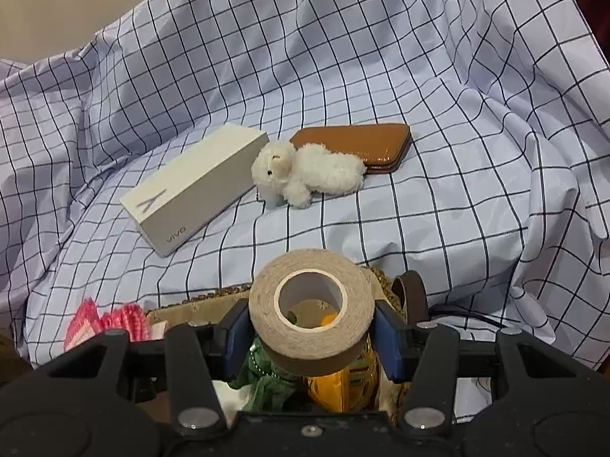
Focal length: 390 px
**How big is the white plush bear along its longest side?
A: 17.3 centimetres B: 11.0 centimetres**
B

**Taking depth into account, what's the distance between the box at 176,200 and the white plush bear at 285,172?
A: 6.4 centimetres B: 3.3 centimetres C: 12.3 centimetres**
C

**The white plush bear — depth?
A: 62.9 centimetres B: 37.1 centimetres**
B

